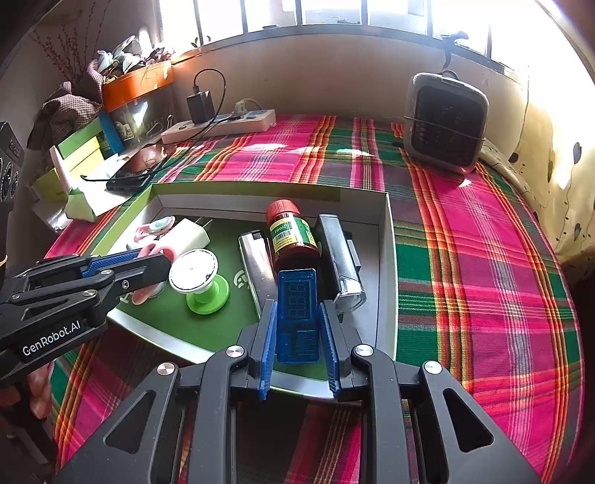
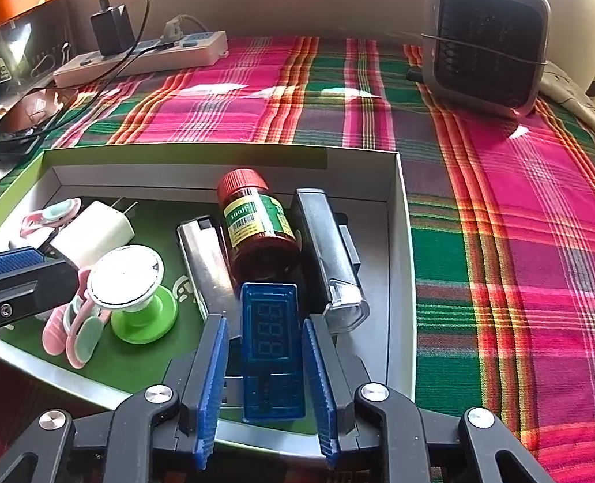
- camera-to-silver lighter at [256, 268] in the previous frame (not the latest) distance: 6.1 inches
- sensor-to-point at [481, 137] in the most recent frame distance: 10.1 inches
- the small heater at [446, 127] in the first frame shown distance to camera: 8.5 inches
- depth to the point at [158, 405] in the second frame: 2.8 inches
